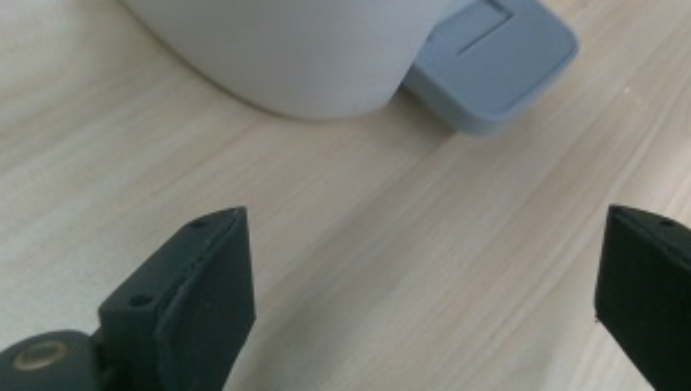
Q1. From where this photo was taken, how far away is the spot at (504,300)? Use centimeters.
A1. Around 16.9 centimeters

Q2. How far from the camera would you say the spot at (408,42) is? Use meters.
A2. Around 0.148 meters

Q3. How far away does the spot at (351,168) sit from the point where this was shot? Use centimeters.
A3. Around 17.8 centimeters

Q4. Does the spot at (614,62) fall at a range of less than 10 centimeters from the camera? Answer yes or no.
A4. No

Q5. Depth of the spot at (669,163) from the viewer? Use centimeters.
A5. Around 21.6 centimeters

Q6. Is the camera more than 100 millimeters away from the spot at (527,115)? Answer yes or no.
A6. Yes

